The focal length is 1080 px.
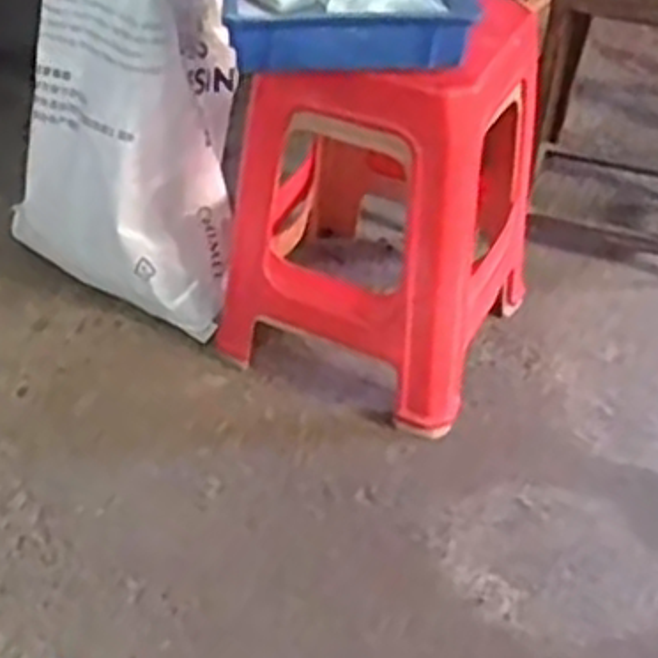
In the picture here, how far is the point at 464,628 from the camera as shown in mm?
1203

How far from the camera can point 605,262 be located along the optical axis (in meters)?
1.679

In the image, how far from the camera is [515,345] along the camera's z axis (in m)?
1.566

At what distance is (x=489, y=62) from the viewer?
1219mm

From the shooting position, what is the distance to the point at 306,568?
4.145 ft

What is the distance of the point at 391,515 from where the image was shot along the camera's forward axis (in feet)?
4.330

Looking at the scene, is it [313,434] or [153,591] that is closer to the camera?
[153,591]

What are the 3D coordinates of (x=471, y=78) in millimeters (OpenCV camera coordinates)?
(154, -273, 1183)

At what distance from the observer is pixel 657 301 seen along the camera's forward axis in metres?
1.633

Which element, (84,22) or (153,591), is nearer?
(153,591)

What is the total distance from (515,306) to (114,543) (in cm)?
68.2

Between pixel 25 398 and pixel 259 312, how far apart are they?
0.335m

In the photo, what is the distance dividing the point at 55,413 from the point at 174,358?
18.1cm

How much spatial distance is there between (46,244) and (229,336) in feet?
1.049

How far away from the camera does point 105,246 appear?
1460mm

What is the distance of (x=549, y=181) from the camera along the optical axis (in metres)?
1.811

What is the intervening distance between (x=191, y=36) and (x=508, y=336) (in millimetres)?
625

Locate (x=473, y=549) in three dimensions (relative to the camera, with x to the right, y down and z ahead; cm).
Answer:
(16.8, 25.8, 129.6)

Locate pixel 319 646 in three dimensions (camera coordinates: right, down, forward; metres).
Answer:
(-0.012, 0.344, 1.190)

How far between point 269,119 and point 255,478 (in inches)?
17.43
